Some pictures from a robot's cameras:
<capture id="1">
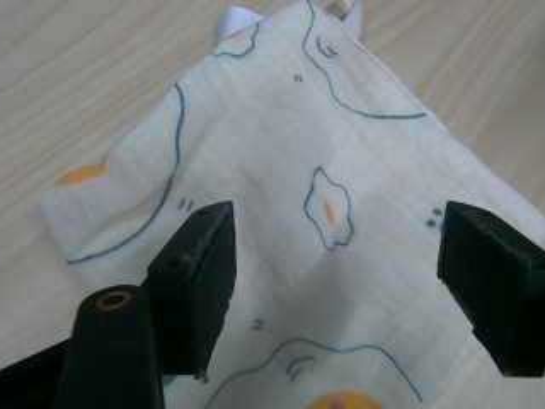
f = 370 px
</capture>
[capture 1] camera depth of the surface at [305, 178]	5.5 inches
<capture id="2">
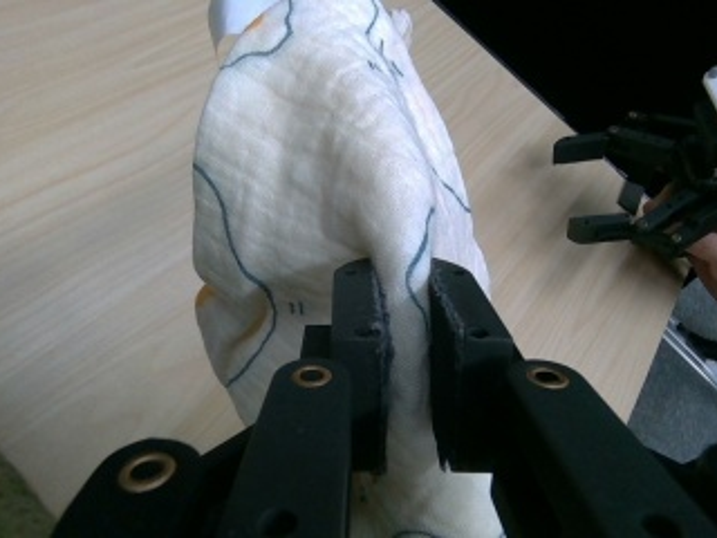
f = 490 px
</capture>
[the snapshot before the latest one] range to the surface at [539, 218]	5.4 inches
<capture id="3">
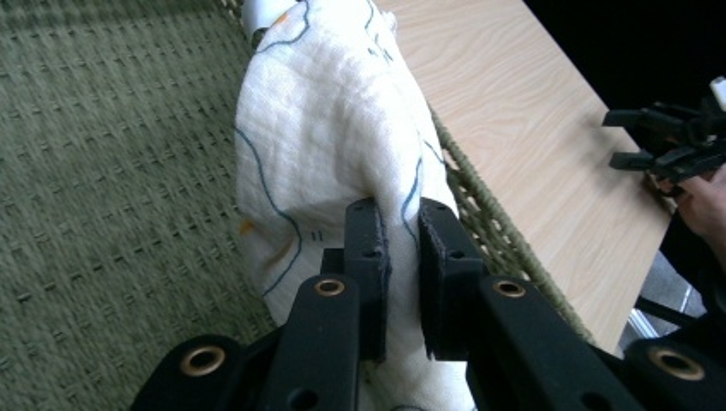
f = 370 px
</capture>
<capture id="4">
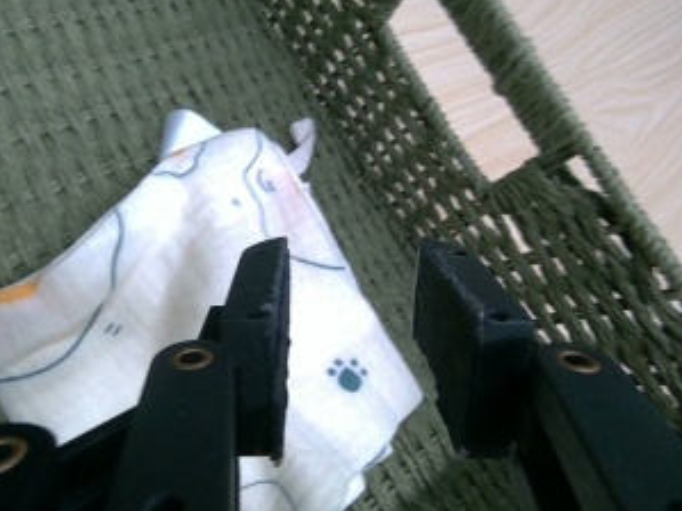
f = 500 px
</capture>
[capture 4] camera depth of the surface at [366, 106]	9.4 inches
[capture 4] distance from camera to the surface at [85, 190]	8.0 inches
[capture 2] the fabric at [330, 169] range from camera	4.0 inches
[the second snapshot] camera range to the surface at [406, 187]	3.7 inches
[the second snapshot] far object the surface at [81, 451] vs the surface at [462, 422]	The surface at [81, 451]
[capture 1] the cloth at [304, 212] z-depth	5.3 inches
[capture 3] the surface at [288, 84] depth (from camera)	4.6 inches
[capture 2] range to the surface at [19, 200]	10.3 inches
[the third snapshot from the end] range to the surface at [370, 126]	3.8 inches
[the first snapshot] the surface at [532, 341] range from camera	2.6 inches
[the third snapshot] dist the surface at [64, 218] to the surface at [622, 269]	20.3 inches
